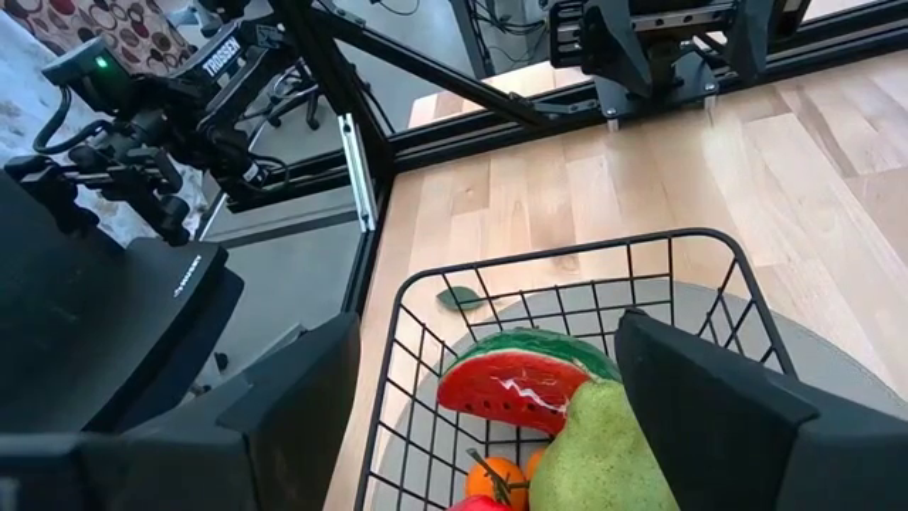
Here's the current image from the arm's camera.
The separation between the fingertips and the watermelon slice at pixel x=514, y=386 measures 20 cm.
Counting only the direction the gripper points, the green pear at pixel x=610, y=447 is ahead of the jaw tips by 9 cm.
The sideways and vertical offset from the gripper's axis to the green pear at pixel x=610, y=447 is 7 cm to the right and 12 cm down.
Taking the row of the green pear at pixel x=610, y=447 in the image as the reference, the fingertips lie above it.
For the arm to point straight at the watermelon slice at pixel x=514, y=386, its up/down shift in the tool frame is 13 cm down.
